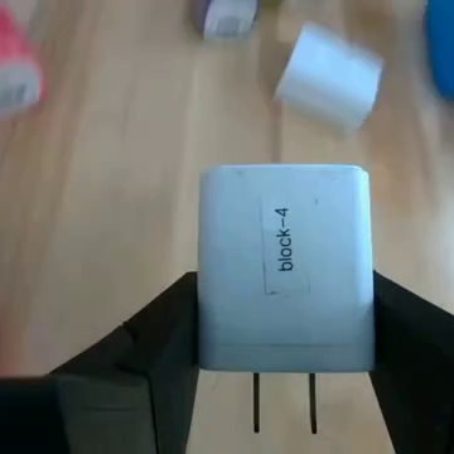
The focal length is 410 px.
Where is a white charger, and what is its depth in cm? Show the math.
Location: (285, 278)
Endpoints: (286, 165), (286, 371)
Size in the image = 371 − 165 = 206 px
Real size ≈ 4.4 cm
Distance = focal length × real size / size in the image = 410 × 4.4 / 206 = 8.8 cm
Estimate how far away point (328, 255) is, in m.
0.09
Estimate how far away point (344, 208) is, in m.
0.09
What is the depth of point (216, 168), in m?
0.09
